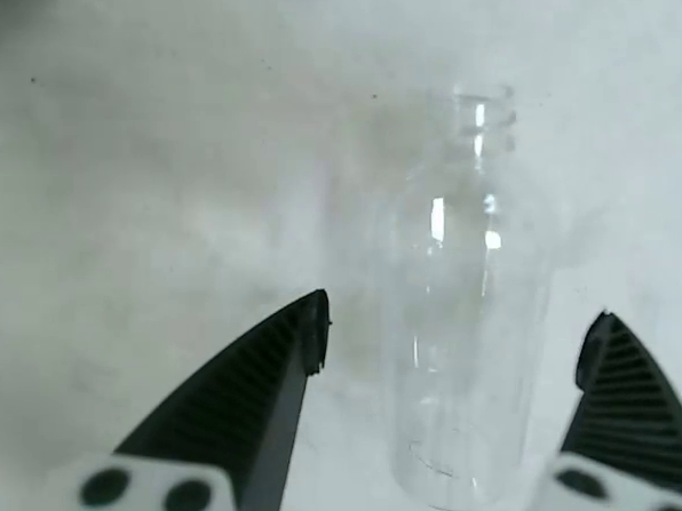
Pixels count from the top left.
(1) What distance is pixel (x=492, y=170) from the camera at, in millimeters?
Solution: 136 mm.
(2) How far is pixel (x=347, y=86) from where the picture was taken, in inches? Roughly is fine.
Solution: 5 in.
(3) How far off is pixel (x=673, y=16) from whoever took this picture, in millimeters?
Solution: 115 mm.
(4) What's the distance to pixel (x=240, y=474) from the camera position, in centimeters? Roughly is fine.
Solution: 8 cm.
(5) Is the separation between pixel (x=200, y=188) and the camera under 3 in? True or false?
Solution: False.
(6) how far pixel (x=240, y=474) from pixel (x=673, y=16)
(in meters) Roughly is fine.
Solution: 0.13 m.
